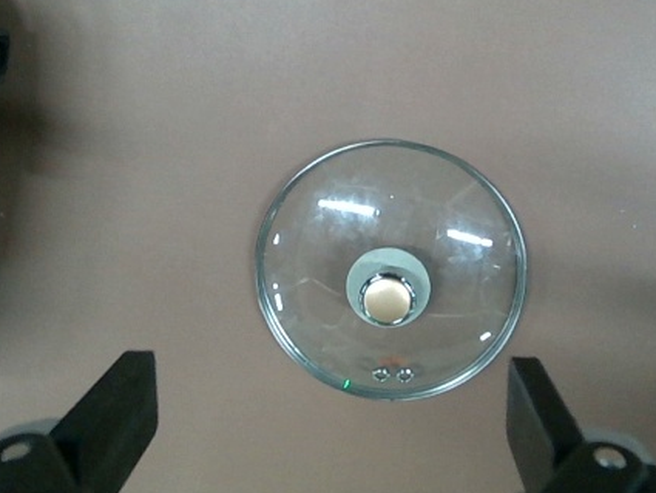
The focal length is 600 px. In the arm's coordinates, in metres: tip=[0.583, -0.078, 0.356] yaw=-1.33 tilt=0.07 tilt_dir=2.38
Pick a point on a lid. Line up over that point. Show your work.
Lid: pixel (391, 252)
Going straight down, the gripper lands at: (383, 182)
Gap right in the image ~ 0.007 m
Gap up in the image ~ -0.056 m
Image right, in the arm's axes = (cos(yaw), sin(yaw)) = (cos(-1.33), sin(-1.33)) = (0.238, -0.971)
Image up, in the arm's axes = (-sin(yaw), cos(yaw)) = (0.971, 0.238)
Move = gap right * image right + gap up * image up = 0.007 * (0.238, -0.971) + (-0.056) * (0.971, 0.238) = (-0.053, -0.020) m
Target = tip + move = (0.583, -0.078) + (-0.053, -0.020) = (0.530, -0.098) m
Distance to move = sqrt((-0.053)**2 + (-0.020)**2) = 0.057 m
Already lined up (within 0.02 m)? 0.057 >= 0.02, so no
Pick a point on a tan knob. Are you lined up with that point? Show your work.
Tan knob: pixel (388, 299)
Going straight down, the gripper lands at: (383, 182)
Gap right in the image ~ 0.005 m
Gap up in the image ~ -0.087 m
Image right, in the arm's axes = (cos(yaw), sin(yaw)) = (cos(-1.33), sin(-1.33)) = (0.238, -0.971)
Image up, in the arm's axes = (-sin(yaw), cos(yaw)) = (0.971, 0.238)
Move = gap right * image right + gap up * image up = 0.005 * (0.238, -0.971) + (-0.087) * (0.971, 0.238) = (-0.083, -0.026) m
Target = tip + move = (0.583, -0.078) + (-0.083, -0.026) = (0.500, -0.104) m
Distance to move = sqrt((-0.083)**2 + (-0.026)**2) = 0.087 m
Lined up (within 0.02 m)? 0.087 >= 0.02, so no
